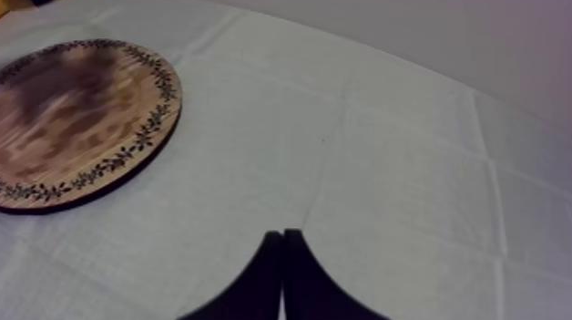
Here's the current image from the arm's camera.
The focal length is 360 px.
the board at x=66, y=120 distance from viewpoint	33.7 cm
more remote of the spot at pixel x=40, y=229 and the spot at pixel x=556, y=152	the spot at pixel x=556, y=152
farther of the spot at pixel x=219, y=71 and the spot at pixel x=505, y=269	the spot at pixel x=219, y=71
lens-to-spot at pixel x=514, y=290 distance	30.2 cm
